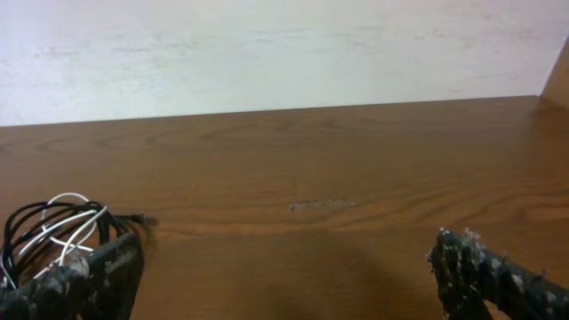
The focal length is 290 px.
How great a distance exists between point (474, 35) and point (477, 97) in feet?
0.44

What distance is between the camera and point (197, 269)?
0.29 m

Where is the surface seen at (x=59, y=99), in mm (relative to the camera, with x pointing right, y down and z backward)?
(-463, -124, -594)

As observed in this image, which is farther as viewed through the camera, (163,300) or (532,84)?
(532,84)

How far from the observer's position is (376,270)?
0.28 metres

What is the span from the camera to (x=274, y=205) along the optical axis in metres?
0.36

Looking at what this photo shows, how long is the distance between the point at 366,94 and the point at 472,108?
208 mm

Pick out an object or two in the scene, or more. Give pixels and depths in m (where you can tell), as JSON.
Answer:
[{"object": "cables", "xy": [58, 226]}, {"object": "faint pale scuff", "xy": [322, 206], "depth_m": 0.356}]

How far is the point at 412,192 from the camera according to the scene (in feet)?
1.21

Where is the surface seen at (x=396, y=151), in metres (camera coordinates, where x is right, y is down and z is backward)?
(0.179, -0.011, -0.451)

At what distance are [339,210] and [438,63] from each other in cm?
41.9

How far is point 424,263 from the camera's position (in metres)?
0.28

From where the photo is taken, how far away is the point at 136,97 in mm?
597

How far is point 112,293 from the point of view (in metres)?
0.08

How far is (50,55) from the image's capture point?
1.802 feet

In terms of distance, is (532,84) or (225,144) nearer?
(225,144)

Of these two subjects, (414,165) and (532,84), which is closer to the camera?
(414,165)

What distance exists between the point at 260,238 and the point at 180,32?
42.2 centimetres
